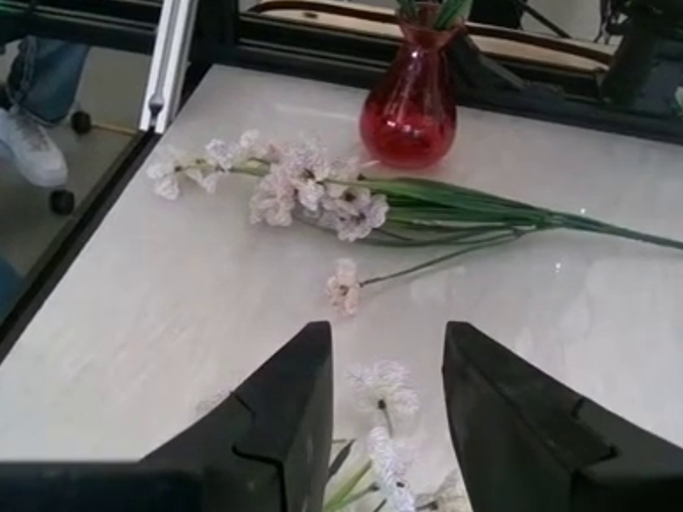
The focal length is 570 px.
[request] Farther one, the spot at <82, 7> or the spot at <475, 246>?
[reply] the spot at <82, 7>
[request] How far away does the spot at <429, 331> sit from the point where this was shot? (in inches)
[reply] ~12.1 inches
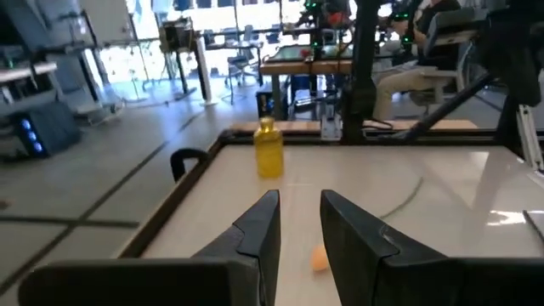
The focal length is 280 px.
[request] Farther one, the spot at <189, 30> or the spot at <328, 205>?
[reply] the spot at <189, 30>
[request] How far away does the spot at <191, 245> sit from the point where this was shot? (in inches)
[reply] ~18.0 inches
